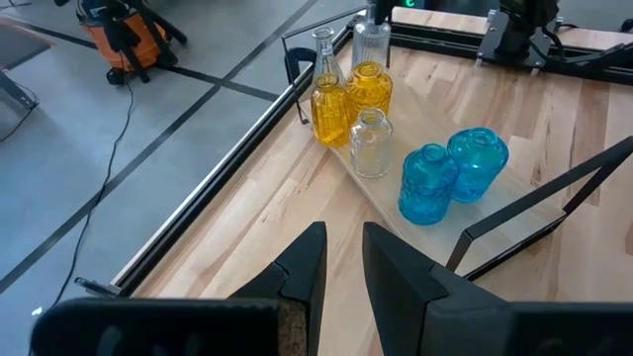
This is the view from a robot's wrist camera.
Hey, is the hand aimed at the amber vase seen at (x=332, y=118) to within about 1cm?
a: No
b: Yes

a

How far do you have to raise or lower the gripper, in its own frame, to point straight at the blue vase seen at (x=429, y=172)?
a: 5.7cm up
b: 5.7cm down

b

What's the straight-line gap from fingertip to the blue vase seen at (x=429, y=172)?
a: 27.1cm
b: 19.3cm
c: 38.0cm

a

